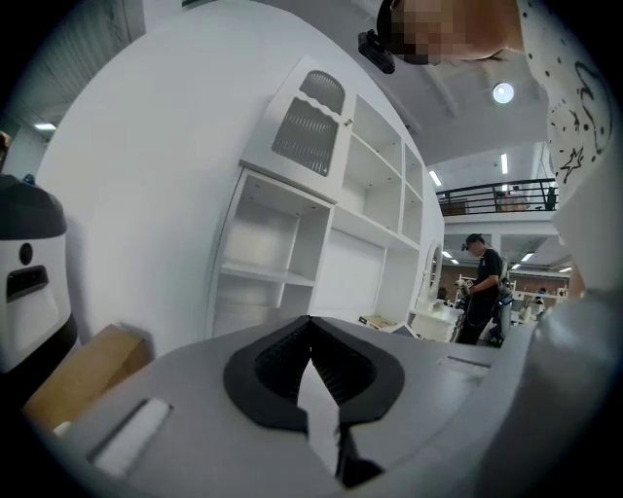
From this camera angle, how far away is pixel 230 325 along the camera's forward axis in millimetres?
451

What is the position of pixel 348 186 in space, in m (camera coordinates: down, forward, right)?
(-0.336, 0.778, 0.212)

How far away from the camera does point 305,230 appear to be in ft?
1.794

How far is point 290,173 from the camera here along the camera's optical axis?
0.347 meters

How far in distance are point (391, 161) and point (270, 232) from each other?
775 millimetres

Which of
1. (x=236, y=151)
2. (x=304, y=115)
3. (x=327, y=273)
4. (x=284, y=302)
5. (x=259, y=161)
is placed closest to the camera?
(x=259, y=161)

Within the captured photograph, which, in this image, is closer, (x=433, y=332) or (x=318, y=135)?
(x=318, y=135)

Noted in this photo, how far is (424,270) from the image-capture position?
4.638 ft

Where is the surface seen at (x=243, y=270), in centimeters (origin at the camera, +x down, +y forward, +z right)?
(6.0, 32.8, -16.0)

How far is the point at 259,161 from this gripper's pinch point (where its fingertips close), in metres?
0.346

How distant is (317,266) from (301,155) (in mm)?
316

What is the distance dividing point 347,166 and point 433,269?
81.27 inches

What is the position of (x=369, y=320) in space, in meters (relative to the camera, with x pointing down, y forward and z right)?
(0.451, 0.792, 0.349)

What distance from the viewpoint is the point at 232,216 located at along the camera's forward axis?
30.2 cm

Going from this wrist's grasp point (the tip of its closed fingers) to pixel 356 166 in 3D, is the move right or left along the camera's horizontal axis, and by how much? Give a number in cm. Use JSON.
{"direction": "right", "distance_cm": 21.9}

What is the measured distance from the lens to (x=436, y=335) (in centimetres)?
100.7

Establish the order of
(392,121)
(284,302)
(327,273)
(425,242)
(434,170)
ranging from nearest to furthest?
(284,302) < (327,273) < (392,121) < (425,242) < (434,170)

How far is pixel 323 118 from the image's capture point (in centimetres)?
39.5

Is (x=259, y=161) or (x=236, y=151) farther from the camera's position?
(x=236, y=151)

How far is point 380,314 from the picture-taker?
34.87 inches

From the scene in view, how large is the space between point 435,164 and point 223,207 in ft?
19.103

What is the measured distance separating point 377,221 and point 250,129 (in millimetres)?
723

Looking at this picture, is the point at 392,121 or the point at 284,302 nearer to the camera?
the point at 284,302

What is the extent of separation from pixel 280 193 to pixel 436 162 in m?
5.510

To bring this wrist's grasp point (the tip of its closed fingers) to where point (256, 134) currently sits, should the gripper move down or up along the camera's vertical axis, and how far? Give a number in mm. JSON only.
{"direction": "up", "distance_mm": 331}

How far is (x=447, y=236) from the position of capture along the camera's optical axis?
3396 millimetres

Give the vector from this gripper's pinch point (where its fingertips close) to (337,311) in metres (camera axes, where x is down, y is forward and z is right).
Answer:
(0.311, 0.650, 0.135)
